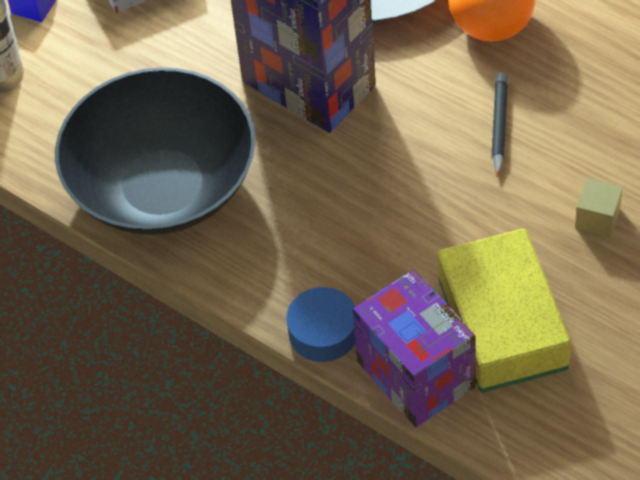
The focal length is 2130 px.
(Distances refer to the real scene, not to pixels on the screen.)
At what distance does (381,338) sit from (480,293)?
0.103 m

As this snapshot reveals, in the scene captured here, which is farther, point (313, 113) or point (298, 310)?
point (313, 113)

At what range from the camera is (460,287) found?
163.6 cm

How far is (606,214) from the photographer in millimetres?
1681

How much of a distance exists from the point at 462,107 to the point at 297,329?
0.267 metres

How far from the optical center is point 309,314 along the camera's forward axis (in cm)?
165.2

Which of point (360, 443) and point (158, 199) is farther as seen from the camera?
point (360, 443)

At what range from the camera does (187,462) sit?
96.25 inches

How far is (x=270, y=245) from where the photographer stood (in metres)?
1.719

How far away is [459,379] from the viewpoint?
5.262 ft

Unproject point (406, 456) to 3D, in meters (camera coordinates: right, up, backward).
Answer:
(0.099, -0.247, -2.432)

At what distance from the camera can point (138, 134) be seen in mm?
1777

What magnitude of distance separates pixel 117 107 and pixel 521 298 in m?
0.384

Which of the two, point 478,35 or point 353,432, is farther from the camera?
point 353,432

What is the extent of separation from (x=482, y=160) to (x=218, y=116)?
221 millimetres

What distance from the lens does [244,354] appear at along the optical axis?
8.277 ft

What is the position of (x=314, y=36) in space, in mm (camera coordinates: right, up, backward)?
(-4, 161, -1681)
